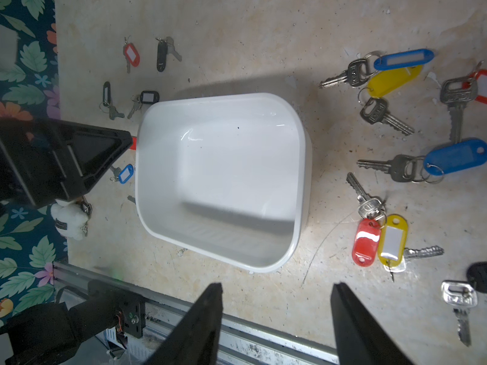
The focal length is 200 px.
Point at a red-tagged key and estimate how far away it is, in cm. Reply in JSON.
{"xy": [364, 254], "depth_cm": 21.4}
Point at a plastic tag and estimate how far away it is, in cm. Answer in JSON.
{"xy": [465, 155], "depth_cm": 17.6}
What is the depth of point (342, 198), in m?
0.23
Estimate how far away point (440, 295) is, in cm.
18.9
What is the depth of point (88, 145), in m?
0.19
